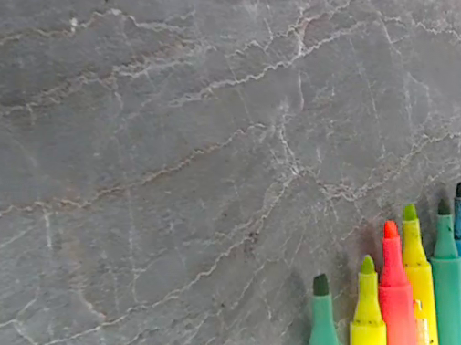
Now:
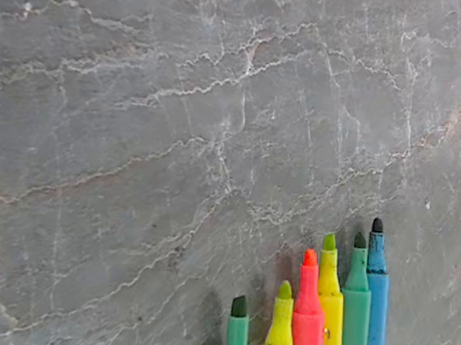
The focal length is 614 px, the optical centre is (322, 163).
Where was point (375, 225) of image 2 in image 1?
[459, 190]
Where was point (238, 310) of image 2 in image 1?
[320, 289]
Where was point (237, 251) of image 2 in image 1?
[313, 231]
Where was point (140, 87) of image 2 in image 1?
[192, 82]
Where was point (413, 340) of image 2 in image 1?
out of view
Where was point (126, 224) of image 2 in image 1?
[196, 216]
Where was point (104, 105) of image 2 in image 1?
[159, 104]
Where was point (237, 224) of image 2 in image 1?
[310, 205]
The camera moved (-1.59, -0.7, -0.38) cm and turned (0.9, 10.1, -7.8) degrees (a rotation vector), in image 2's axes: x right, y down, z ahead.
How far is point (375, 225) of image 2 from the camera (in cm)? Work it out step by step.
Match in image 1: (459, 190)
Lens distortion: small
With the camera's turn undone = (459, 190) rotated by (-0.9, -10.1, 7.8) degrees = (344, 210)
Disparity in x = 344 − 375 = -31 px
Pixels from centre = 344 − 322 = 22 px
Depth = (focal length × move right − pixels from centre × move ahead) ÷ disparity = (614 × (-1.59) − 22 × (-0.38)) ÷ (-31) = (-976.26 − (-8.36)) ÷ (-31) = -967.9 ÷ (-31) = 31.2 cm
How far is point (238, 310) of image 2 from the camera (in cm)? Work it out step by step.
Match in image 1: (320, 289)
Lens distortion: small, but non-square pixels can throw off triangulation
Depth ≈ 23.4 cm
